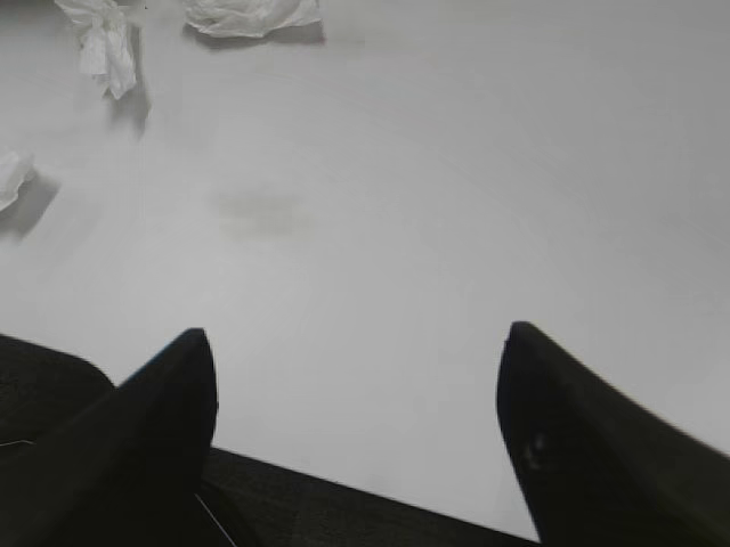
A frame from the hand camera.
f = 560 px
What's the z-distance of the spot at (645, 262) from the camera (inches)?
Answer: 14.1 inches
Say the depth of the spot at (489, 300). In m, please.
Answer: 0.340 metres
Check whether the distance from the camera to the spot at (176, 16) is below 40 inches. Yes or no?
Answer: yes
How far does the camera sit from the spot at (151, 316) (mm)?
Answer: 321 millimetres
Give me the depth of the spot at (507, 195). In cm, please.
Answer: 36.8 centimetres
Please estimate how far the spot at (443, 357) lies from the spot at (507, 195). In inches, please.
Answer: 4.6 inches
